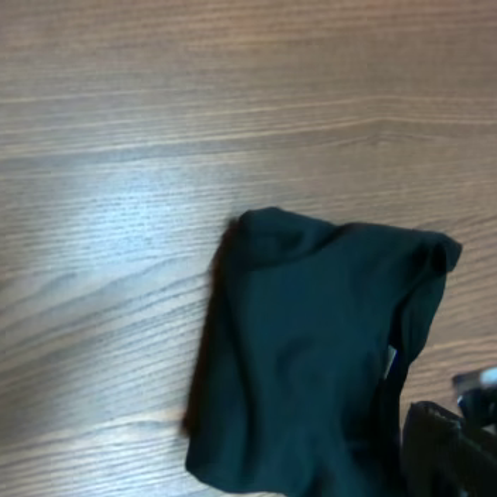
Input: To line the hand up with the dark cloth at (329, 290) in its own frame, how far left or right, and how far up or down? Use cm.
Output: right by 13 cm, then down by 14 cm
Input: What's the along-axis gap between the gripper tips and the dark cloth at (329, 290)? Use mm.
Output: approximately 283 mm
